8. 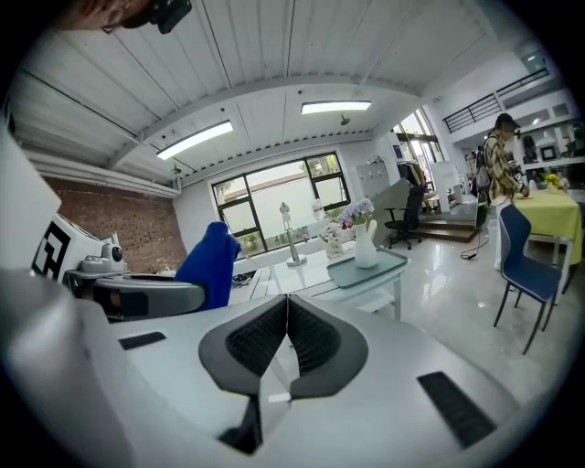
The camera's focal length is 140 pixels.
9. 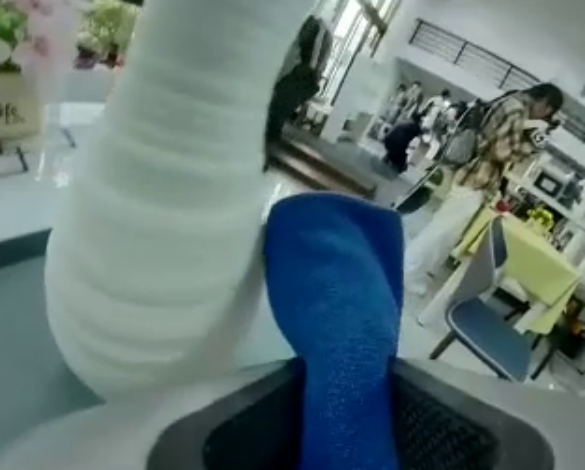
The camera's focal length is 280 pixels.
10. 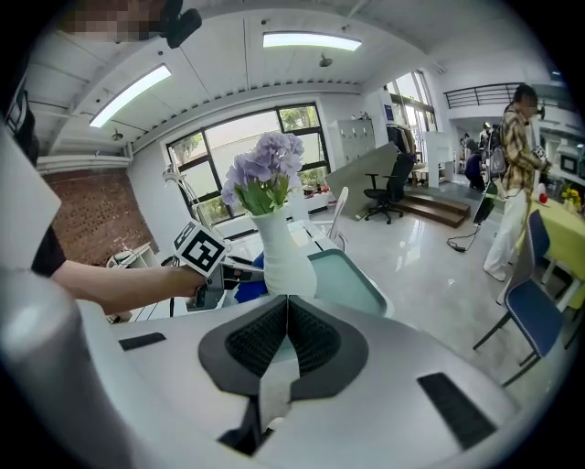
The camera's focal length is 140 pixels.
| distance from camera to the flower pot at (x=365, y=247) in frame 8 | 0.56 m. |
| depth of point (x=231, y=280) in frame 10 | 0.26 m. |
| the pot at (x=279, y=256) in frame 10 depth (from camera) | 0.23 m. |
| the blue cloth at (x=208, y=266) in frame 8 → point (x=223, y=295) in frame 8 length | 0.03 m. |
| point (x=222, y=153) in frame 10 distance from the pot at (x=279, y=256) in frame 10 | 3.30 m. |
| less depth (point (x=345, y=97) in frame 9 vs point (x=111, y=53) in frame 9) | Point (x=111, y=53) in frame 9. |
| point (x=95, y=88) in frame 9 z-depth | 2.14 m. |
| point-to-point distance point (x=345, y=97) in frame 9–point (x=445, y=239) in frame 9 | 2.40 m. |
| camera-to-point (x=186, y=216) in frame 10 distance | 2.70 m. |
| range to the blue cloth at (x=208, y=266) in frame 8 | 0.12 m. |
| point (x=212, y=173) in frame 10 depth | 2.73 m. |
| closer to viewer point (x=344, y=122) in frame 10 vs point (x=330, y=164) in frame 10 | Point (x=344, y=122) in frame 10. |
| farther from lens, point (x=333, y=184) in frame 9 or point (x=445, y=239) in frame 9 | Point (x=333, y=184) in frame 9. |
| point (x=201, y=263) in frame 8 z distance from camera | 0.12 m. |
